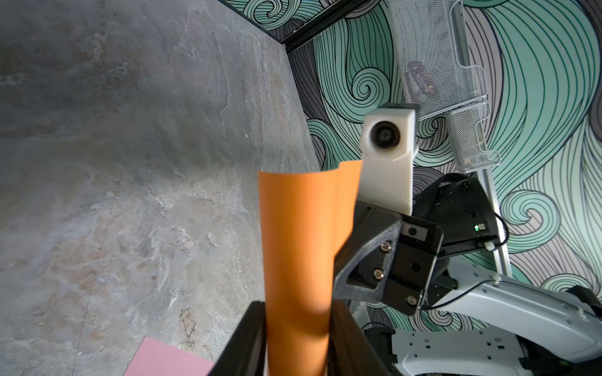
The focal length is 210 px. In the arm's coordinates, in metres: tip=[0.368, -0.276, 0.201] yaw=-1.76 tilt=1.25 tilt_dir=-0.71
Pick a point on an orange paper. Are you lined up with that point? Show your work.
Orange paper: at (299, 325)
Spot straight below the gripper: (117, 313)
Gap right in the picture ≈ -0.017 m (measured in the arm's xy plane; from this camera angle, the point appears right of the landing spot)
Gap up in the picture ≈ -0.004 m
Picture right, in the arm's axes = (cos(yaw), sin(yaw)) = (cos(-1.76), sin(-1.76)) = (-0.188, -0.982)
Picture up, in the arm's axes = (-sin(yaw), cos(yaw)) = (0.982, -0.188)
Move = gap right * picture right + gap up * picture up = -0.017 * (-0.188, -0.982) + (-0.004) * (0.982, -0.188) = (-0.001, 0.017) m
New position = tip + move = (0.368, -0.276) + (-0.001, 0.017) = (0.367, -0.259) m
Distance to move = sqrt((-0.001)^2 + 0.017^2) = 0.017 m
Lined up (within 0.02 m)? 0.017 < 0.02, so yes
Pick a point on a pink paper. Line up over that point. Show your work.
Pink paper: at (160, 359)
Spot straight below the gripper: (117, 313)
Gap right in the picture ≈ 0.050 m
Gap up in the picture ≈ -0.038 m
Picture right, in the arm's axes = (cos(yaw), sin(yaw)) = (cos(-1.76), sin(-1.76)) = (-0.188, -0.982)
Picture up, in the arm's axes = (-sin(yaw), cos(yaw)) = (0.982, -0.188)
Move = gap right * picture right + gap up * picture up = 0.050 * (-0.188, -0.982) + (-0.038) * (0.982, -0.188) = (-0.047, -0.042) m
New position = tip + move = (0.368, -0.276) + (-0.047, -0.042) = (0.321, -0.318) m
Distance to move = sqrt((-0.047)^2 + (-0.042)^2) = 0.063 m
Lined up before the move (within 0.02 m)? 0.063 >= 0.02, so no
